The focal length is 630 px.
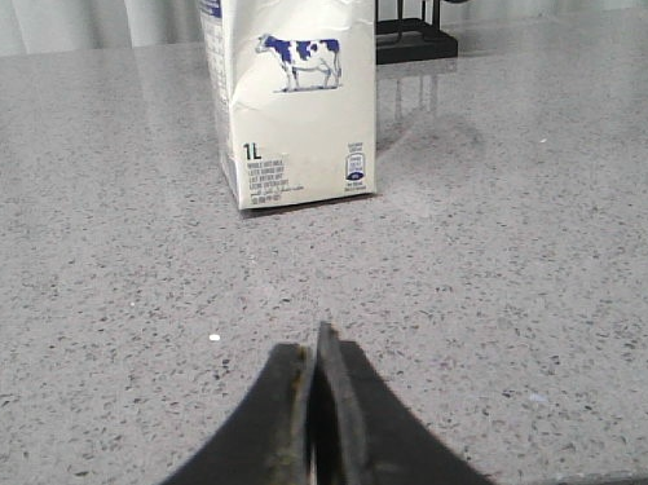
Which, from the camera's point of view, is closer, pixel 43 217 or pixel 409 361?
pixel 409 361

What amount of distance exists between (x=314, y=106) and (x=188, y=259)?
94mm

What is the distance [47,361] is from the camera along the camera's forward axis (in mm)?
230

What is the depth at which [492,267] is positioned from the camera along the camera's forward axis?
0.270 meters

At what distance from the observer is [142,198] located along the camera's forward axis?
35.1cm

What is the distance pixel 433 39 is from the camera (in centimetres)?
62.7

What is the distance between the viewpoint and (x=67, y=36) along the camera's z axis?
712 millimetres

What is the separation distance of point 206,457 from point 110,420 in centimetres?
14.0

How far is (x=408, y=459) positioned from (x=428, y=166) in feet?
1.003

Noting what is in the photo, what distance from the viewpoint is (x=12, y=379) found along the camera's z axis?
22.2 cm

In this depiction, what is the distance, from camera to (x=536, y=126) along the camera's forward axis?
0.416 meters

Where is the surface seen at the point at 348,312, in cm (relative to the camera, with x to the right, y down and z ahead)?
(1.0, 2.7, 24.6)

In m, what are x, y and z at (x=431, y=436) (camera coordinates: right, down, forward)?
(0.014, 0.025, 0.082)

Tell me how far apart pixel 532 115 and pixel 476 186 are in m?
0.125

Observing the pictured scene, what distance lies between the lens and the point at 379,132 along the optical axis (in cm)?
42.5

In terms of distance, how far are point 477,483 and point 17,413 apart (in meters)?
0.182

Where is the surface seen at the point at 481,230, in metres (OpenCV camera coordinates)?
(0.073, -0.005, 0.297)

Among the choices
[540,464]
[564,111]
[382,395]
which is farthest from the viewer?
[564,111]

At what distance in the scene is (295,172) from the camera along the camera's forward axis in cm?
31.7

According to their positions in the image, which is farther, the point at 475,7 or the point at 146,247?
the point at 475,7

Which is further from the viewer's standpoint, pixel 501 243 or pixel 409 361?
pixel 501 243

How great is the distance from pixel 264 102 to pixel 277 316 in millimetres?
106

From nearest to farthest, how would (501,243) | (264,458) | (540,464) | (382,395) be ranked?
(264,458) → (382,395) → (540,464) → (501,243)
